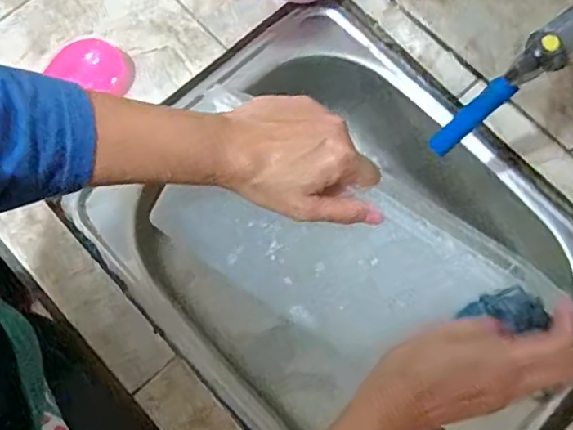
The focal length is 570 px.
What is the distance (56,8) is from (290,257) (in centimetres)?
39.7

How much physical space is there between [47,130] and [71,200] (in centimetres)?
22.2

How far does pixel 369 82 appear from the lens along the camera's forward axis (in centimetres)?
68.4

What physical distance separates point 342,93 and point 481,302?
1.160 feet

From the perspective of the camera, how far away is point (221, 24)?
62.7cm

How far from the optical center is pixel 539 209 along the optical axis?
62.5 centimetres

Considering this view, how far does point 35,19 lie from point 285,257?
0.400 metres

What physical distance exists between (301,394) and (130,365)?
213 millimetres

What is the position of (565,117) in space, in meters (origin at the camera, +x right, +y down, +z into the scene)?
(0.271, -0.095, 0.585)

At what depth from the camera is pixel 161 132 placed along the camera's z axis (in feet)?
1.232

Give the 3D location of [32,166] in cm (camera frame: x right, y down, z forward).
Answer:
(-15.5, -3.0, 33.5)

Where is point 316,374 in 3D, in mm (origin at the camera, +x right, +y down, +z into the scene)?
(33, 181, 646)

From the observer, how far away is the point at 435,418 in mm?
400

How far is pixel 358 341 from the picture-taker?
1.484 ft

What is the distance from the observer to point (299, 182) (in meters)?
0.403

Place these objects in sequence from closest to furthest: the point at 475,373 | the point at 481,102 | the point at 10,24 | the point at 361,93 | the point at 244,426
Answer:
the point at 475,373 < the point at 481,102 < the point at 244,426 < the point at 10,24 < the point at 361,93

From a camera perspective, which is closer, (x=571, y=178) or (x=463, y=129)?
(x=463, y=129)

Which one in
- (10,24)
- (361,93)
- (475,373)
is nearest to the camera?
(475,373)

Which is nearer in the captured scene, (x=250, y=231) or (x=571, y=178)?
(x=250, y=231)

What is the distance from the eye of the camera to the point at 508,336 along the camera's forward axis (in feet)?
1.292

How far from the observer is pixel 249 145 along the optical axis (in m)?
0.398

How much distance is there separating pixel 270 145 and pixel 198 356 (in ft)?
0.802

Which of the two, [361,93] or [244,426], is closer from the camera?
[244,426]
